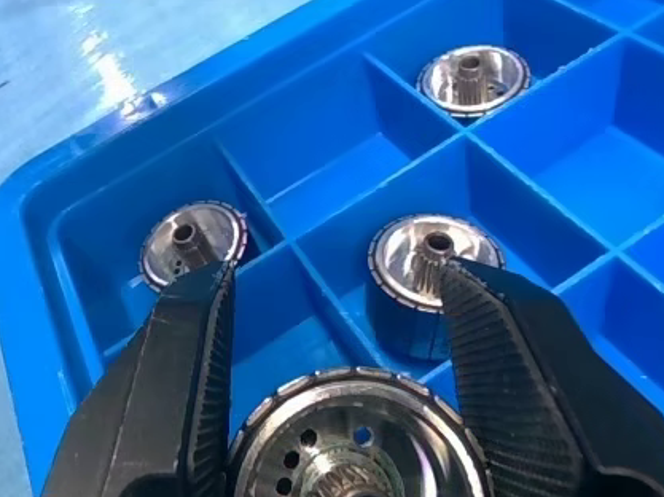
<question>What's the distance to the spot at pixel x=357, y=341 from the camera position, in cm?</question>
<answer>15.8 cm.</answer>
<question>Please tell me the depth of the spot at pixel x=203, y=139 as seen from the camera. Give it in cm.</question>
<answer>18.7 cm.</answer>
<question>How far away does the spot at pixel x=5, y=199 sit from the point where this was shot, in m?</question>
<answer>0.168 m.</answer>
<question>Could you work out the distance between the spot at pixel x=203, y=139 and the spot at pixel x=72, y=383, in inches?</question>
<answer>3.3 in.</answer>
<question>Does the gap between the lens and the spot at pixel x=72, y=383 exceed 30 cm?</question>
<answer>No.</answer>
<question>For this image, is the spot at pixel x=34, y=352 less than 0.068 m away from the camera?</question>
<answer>No.</answer>
